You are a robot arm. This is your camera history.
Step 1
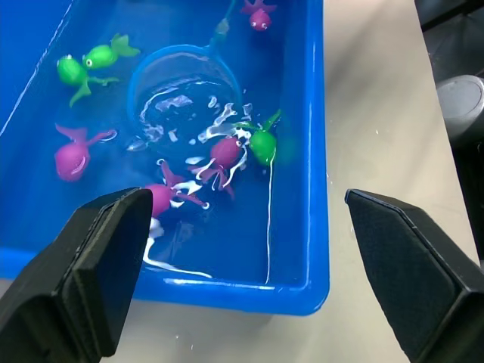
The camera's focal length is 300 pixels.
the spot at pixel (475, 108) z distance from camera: 341 mm
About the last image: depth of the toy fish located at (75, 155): 159 mm
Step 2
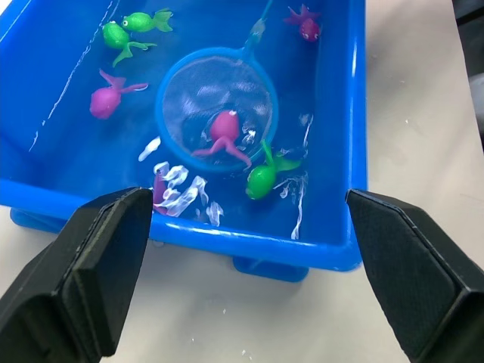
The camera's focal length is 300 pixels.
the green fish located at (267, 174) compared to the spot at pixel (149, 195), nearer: the spot at pixel (149, 195)
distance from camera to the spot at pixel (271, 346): 165 mm
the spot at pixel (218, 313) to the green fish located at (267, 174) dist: 85 mm
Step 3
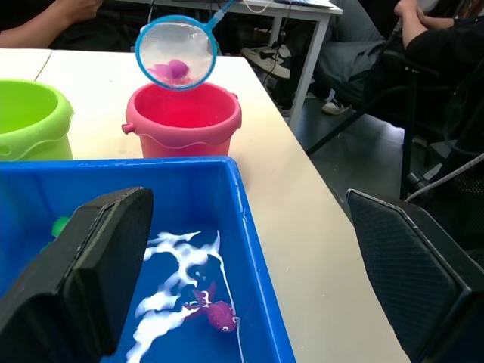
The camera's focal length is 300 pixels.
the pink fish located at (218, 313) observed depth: 197 mm
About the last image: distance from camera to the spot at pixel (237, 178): 234 mm
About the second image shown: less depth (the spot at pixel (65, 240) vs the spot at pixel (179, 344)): the spot at pixel (65, 240)
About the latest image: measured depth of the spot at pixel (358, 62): 1111 mm
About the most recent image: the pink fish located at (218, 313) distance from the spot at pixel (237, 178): 99 mm
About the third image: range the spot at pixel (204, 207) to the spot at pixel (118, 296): 190 mm
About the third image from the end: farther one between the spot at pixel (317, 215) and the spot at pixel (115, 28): the spot at pixel (115, 28)
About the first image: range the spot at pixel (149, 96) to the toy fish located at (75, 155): 57 mm
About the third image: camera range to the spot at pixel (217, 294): 221 mm
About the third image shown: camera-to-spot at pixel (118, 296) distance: 67 mm
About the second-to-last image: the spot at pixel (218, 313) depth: 169 mm
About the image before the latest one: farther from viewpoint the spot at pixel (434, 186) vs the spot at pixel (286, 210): the spot at pixel (434, 186)
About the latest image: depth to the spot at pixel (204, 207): 257 mm
